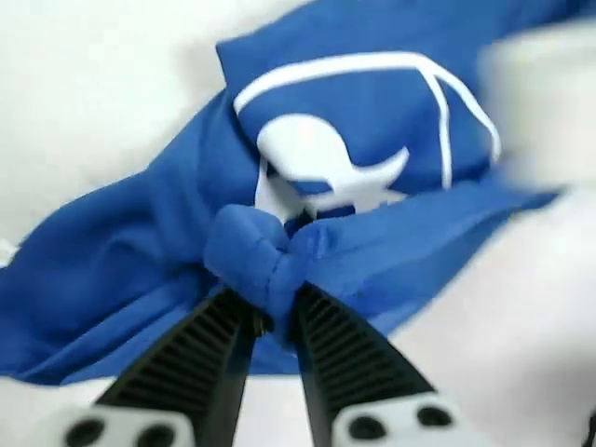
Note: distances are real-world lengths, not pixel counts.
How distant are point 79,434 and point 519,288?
0.198m

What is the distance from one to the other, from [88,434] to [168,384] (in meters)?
0.018

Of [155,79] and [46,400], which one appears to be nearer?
[155,79]

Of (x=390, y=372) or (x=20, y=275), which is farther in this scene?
(x=20, y=275)

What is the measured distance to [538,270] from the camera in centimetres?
20.1

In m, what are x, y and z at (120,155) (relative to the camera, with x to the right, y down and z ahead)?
(-0.073, -0.027, 0.186)

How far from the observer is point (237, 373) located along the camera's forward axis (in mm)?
103

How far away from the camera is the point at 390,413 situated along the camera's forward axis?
0.075 meters

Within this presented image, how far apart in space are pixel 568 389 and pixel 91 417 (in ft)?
0.811

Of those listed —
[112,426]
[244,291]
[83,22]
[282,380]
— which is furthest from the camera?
[282,380]

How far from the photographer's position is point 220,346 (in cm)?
9.8

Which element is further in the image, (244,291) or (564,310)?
(564,310)

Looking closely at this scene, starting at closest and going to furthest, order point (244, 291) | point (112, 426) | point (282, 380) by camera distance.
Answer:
point (112, 426)
point (244, 291)
point (282, 380)

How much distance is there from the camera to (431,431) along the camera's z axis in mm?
71

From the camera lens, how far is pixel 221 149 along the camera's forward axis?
6.07 inches

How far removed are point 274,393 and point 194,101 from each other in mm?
158

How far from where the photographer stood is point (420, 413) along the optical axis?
0.249 ft

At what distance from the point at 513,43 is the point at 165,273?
159 mm

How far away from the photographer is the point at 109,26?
0.166 metres

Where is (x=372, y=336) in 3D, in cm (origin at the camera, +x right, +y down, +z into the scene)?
(2.0, 2.8, 10.1)

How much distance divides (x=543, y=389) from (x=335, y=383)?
198 mm

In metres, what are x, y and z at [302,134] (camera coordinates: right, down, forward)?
(0.005, -0.028, 0.144)

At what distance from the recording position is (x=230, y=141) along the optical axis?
6.05 inches
